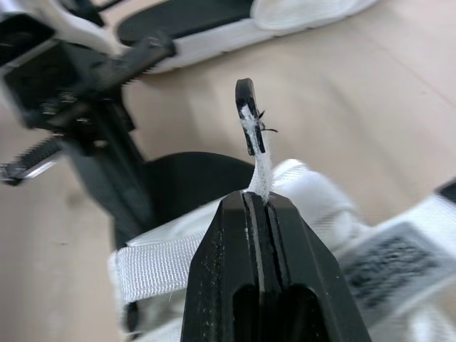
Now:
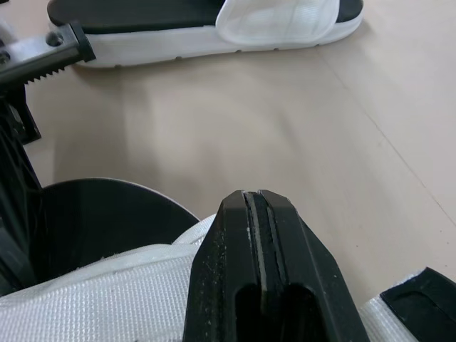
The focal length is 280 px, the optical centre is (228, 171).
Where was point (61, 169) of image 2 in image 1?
[152, 152]
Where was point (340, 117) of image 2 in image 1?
[380, 75]
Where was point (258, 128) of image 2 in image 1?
[305, 97]
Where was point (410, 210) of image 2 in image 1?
out of view
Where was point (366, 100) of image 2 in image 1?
[403, 56]
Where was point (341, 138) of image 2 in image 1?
[383, 93]
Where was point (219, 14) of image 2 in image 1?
[254, 6]
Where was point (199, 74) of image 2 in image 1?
[245, 62]
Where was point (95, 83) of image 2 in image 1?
[162, 84]
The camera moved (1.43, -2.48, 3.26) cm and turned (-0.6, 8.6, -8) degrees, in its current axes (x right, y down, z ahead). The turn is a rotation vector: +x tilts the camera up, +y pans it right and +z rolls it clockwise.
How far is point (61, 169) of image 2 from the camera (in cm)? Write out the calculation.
Match in image 1: (152, 152)
Lens distortion: small
Without the rotation = (152, 152) rotated by (0.6, -8.6, 8) degrees = (109, 134)
Disparity in x = 109 − 61 = 48 px
Pixels from centre = 109 − 228 = -119 px
Depth = (focal length × move right − pixels from centre × move ahead) ÷ disparity = (280 × 1.43 − (-119) × 3.26) ÷ 48 = (400.4 − (-387.94)) ÷ 48 = 788.34 ÷ 48 = 16.4 cm
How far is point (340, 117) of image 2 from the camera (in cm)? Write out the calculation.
Match in image 1: (380, 75)
Lens distortion: small
Without the rotation = (380, 75) rotated by (0.6, -8.6, 8) degrees = (341, 96)
Disparity in y = 96 − 117 = -21 px
Pixels from centre = 96 − 171 = -75 px
Depth = (focal length × move down − pixels from centre × move ahead) ÷ disparity = (280 × (-2.48) − (-75) × 3.26) ÷ (-21) = (-694.4 − (-244.5)) ÷ (-21) = -449.9 ÷ (-21) = 21.4 cm
